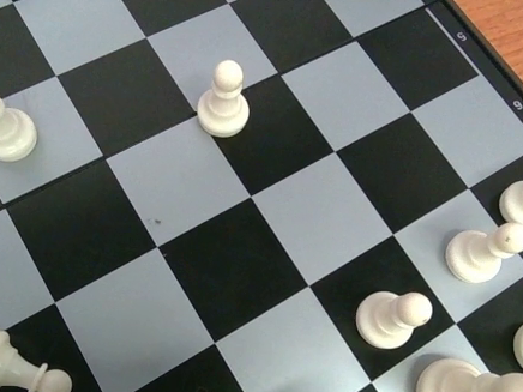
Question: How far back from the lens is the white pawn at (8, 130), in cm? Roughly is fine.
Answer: Roughly 13 cm from the viewpoint.

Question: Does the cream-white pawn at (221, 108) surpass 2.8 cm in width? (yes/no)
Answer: No.

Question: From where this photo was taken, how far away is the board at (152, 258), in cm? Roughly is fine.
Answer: Its depth is about 13 cm.

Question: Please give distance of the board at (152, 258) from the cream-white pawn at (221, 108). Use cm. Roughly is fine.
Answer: About 5 cm, straight-line.

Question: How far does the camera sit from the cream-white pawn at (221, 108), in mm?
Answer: About 136 mm.

